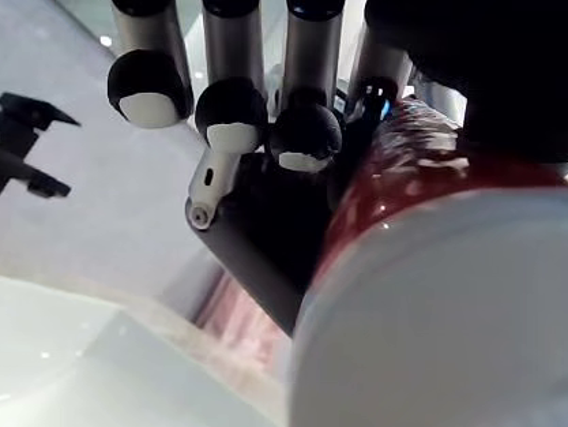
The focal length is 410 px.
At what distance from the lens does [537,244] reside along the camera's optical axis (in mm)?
50

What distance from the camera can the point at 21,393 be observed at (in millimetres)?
535

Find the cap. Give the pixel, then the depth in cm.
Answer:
[470,375], 5.0 cm

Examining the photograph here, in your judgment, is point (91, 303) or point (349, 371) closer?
point (349, 371)

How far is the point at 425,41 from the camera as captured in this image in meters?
0.064

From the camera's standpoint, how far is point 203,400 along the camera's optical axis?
0.532m

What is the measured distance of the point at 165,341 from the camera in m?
0.590

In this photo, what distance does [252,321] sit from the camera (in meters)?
0.940

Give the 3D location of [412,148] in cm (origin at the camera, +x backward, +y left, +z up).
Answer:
(-8.2, -2.5, 1.3)

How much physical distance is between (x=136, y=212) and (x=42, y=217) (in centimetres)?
16.8

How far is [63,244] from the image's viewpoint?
649mm

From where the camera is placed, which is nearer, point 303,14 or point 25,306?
point 303,14

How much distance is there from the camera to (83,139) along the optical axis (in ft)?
2.037

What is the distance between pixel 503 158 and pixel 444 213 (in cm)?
2.3

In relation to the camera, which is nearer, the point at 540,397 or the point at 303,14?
the point at 540,397

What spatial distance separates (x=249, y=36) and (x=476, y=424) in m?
0.122

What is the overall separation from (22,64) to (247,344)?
0.684 m

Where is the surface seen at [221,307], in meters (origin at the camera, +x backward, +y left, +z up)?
(-0.961, 0.147, -0.218)
